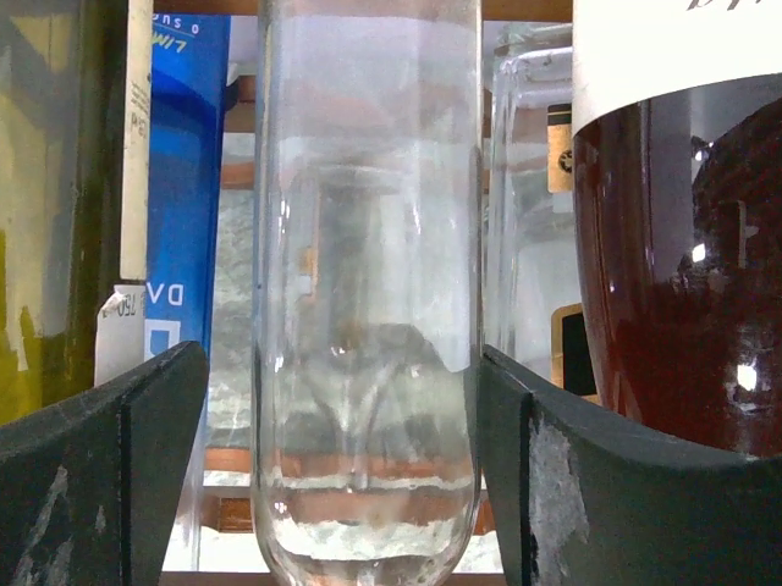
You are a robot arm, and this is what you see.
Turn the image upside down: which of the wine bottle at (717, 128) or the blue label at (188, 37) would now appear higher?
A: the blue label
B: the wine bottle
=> B
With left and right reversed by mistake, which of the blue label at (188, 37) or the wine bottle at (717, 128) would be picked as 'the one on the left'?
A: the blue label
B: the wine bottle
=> B
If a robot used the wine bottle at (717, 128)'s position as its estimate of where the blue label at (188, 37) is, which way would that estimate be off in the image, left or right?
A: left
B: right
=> B
